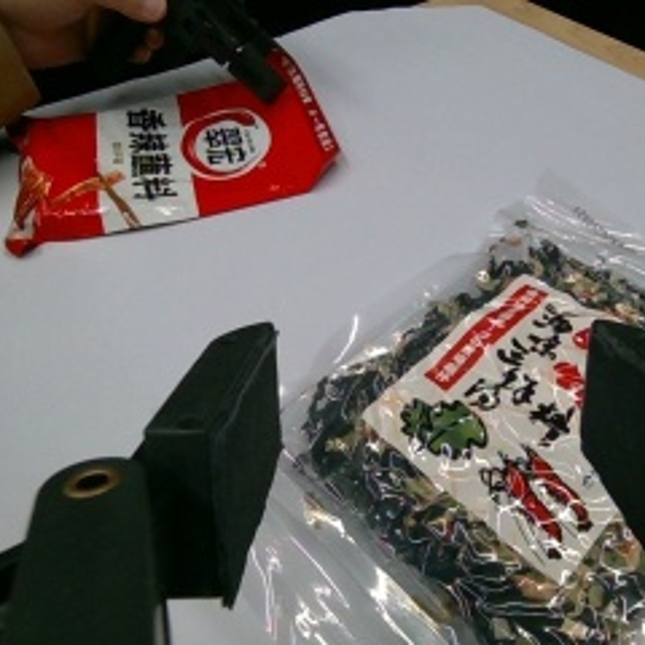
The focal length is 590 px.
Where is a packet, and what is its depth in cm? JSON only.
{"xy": [205, 154], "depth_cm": 41.1}
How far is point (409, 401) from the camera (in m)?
0.248
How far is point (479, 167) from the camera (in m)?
0.386
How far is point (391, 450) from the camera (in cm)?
23.4
